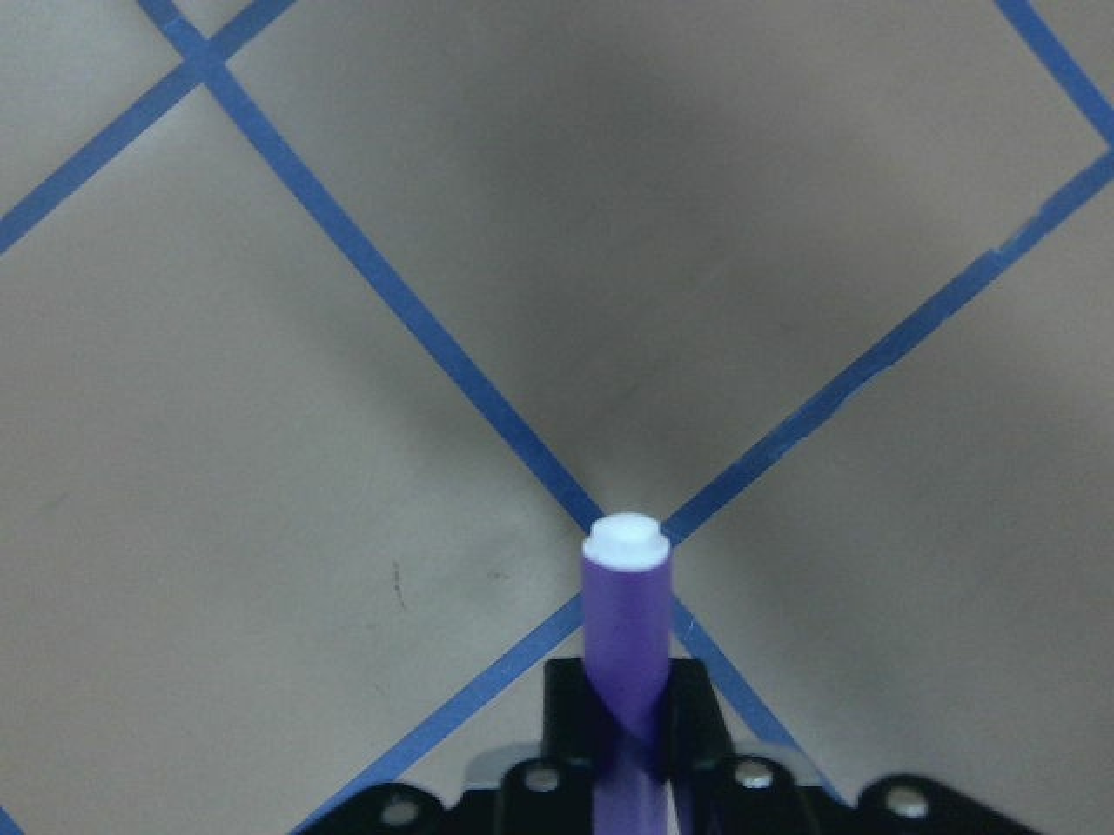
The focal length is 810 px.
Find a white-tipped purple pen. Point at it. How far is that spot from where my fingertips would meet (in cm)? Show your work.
Where the fingertips would meet: at (624, 710), depth ≈ 16.0 cm
White-tipped purple pen: at (629, 595), depth ≈ 14.7 cm
Forward = object depth - fingertip depth = 14.7 - 16.0 = -1.3 cm
Right of the fingertips ≈ 0.0 cm
Down from the fingertips ≈ -2.5 cm
Total distance = √(forward² + right² + down²) = √((-1.3)² + 0.0² + (-2.5)²) = 2.8 cm
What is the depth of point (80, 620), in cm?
29.7
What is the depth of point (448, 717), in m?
0.299
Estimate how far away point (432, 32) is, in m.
0.291
